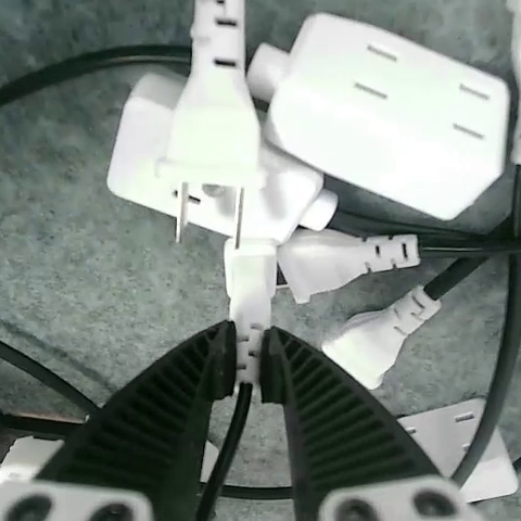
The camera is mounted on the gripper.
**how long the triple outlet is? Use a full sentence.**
Judging from the image, the triple outlet is about 0.058 m long.

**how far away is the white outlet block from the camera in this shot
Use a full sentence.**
The distance between the lens and the white outlet block is 0.116 m.

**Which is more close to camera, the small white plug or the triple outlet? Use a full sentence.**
Of the small white plug and the triple outlet, the one in front from the camera's view is the triple outlet.

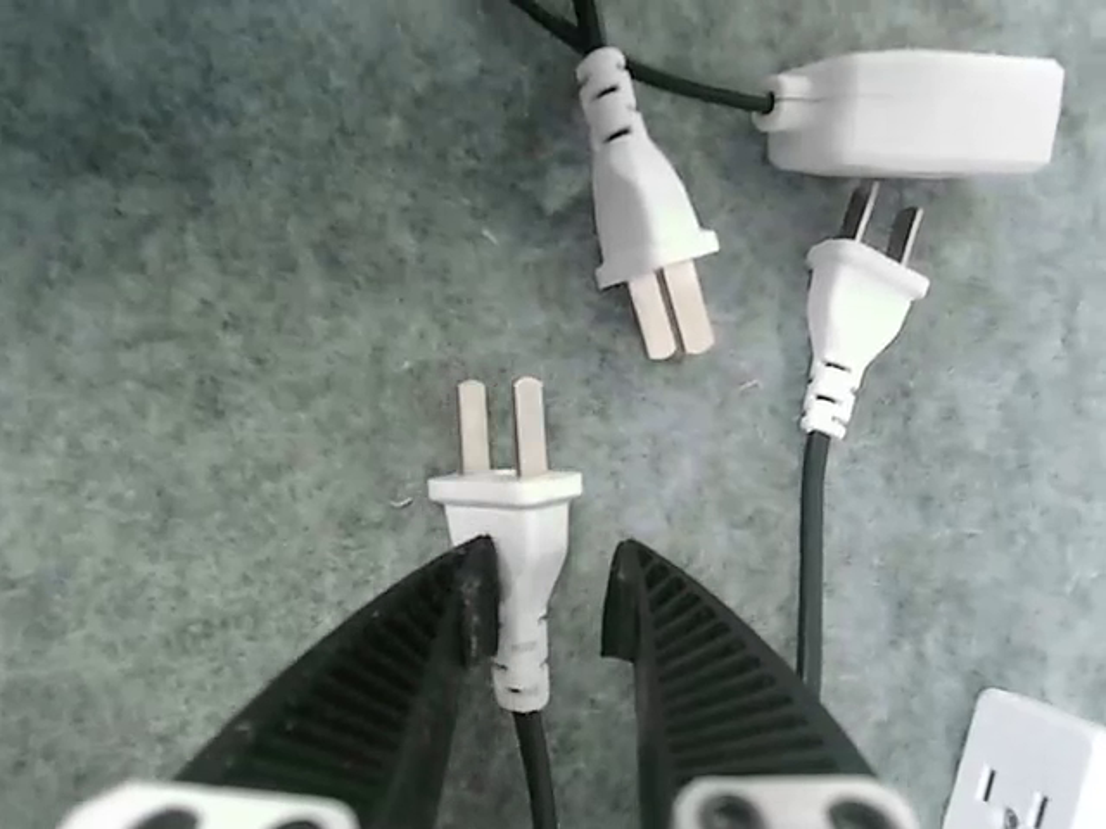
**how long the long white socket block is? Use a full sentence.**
Judging from the image, the long white socket block is about 0.055 m long.

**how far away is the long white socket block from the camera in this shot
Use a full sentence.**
The distance between the lens and the long white socket block is 0.138 m.

